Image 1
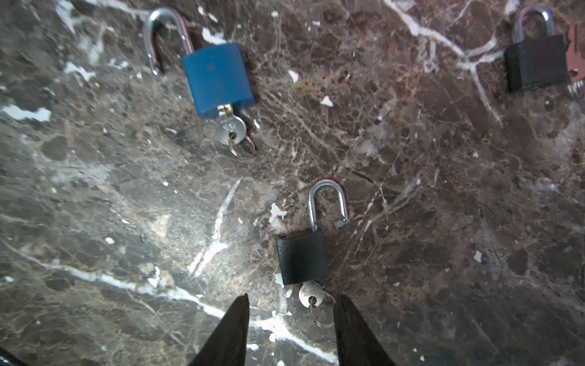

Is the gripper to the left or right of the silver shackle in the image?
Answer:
left
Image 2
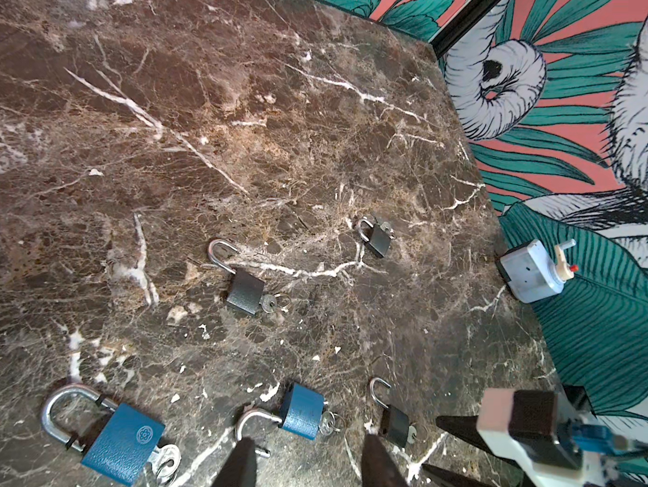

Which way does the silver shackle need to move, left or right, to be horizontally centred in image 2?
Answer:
right
